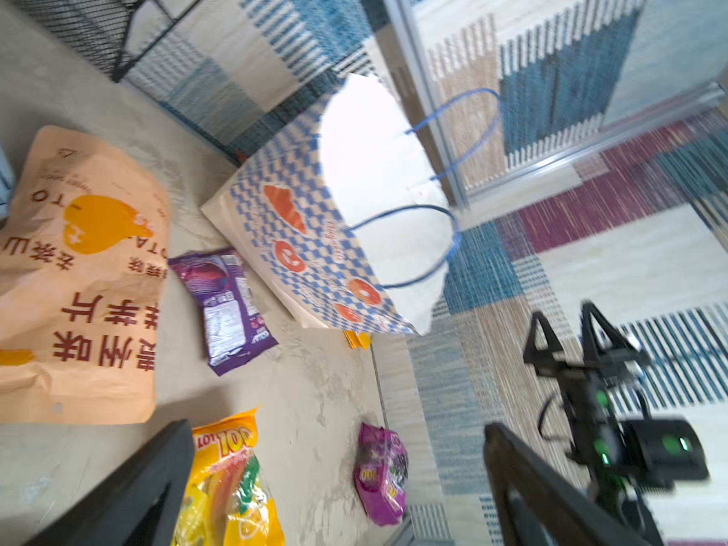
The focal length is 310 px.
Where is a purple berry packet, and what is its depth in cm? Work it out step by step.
Pixel: (240, 338)
Endpoints: (200, 253), (247, 362)
Apparent size = √((247 − 200)² + (362 − 253)²) = 119 px
Real size ≈ 16.3 cm
Depth = focal length × real size / apparent size = 310 × 16.3 / 119 = 42.5 cm
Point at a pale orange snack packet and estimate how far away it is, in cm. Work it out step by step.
Pixel: (36, 338)
Endpoints: (36, 421), (49, 126)
Apparent size = √((49 − 36)² + (421 − 126)²) = 295 px
Real size ≈ 25.4 cm
Depth = focal length × real size / apparent size = 310 × 25.4 / 295 = 26.7 cm
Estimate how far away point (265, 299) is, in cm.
56.2
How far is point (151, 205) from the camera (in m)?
0.358
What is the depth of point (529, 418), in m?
0.717
